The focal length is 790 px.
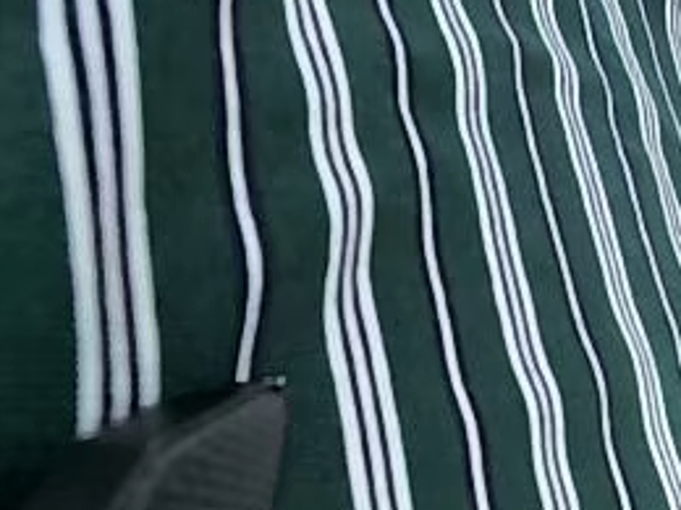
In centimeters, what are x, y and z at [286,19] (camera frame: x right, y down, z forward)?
(-0.8, -3.7, 13.2)

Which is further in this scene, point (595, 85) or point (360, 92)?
point (595, 85)

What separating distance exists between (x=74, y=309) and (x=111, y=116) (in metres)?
0.025

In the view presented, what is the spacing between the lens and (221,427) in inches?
3.23

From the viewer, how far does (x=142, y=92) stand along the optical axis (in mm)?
107

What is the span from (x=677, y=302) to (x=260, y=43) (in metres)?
0.127

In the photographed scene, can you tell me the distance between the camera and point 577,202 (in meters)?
0.179

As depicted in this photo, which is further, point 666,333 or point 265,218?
point 666,333

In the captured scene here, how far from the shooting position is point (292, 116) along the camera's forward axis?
0.125 metres

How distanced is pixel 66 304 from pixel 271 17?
0.060m

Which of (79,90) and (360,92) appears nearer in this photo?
(79,90)

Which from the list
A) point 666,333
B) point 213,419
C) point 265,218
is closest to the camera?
point 213,419

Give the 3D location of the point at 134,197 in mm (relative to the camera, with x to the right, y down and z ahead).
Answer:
(-25, -7, 102)

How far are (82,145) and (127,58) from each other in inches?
0.60

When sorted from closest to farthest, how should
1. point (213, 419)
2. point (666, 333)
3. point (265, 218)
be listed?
point (213, 419) < point (265, 218) < point (666, 333)

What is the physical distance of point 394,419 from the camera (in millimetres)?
120

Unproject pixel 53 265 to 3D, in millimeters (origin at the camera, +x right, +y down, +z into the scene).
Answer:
(-32, 1, 92)

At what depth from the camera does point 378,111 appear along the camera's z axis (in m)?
0.141

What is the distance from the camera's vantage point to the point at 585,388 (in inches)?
6.04

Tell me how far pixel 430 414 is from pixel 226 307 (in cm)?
4.0

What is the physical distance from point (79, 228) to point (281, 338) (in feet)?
0.101

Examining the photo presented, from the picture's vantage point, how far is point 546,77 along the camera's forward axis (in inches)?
7.43

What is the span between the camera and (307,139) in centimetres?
12.5
